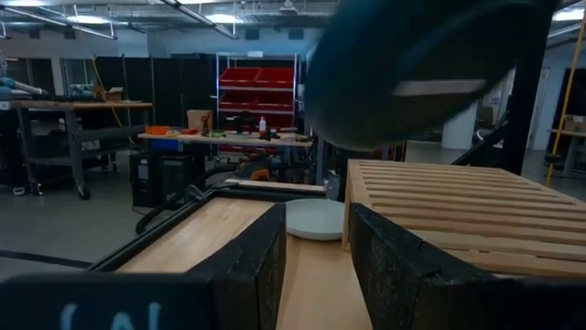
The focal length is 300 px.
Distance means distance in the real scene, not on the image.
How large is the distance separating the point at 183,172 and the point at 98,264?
2677mm

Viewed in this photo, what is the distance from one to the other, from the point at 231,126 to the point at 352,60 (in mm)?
3439

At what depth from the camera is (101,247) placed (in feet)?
7.571

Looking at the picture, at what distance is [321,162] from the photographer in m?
2.738

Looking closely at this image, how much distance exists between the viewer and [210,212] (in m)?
0.710

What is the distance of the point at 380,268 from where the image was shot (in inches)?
3.05

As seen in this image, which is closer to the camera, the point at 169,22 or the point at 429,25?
the point at 429,25

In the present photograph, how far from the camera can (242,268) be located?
62mm

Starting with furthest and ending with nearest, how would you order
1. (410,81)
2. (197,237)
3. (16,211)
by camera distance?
(16,211) > (197,237) > (410,81)

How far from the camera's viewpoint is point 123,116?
378.2cm

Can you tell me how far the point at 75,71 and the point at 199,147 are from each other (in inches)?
148.84

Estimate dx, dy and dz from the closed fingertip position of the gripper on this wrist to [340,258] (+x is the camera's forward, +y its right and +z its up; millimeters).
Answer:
(412, 70, -139)

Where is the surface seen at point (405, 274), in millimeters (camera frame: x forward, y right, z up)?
(64, 24, -23)

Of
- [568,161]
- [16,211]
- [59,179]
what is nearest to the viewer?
[16,211]

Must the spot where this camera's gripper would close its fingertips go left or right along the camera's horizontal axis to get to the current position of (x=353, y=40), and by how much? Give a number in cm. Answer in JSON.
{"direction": "right", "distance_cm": 2.4}

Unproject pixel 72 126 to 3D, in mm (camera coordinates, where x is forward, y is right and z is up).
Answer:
(3108, -2355, 437)

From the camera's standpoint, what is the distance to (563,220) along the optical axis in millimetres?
269

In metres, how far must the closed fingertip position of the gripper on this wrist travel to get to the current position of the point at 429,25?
0.128

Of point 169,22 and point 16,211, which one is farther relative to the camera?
point 169,22

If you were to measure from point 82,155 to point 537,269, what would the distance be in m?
4.014

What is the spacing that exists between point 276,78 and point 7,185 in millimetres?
3480

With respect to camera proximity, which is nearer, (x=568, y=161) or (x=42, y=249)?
(x=42, y=249)

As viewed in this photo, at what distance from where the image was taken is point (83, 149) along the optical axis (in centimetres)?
346.0

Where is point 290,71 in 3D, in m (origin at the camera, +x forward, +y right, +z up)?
(4.136, -0.058, 1.343)

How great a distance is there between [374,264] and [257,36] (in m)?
5.842

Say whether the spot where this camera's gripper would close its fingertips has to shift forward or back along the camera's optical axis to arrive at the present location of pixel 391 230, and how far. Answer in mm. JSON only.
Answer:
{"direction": "back", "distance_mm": 28}

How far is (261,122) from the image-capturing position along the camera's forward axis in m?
3.296
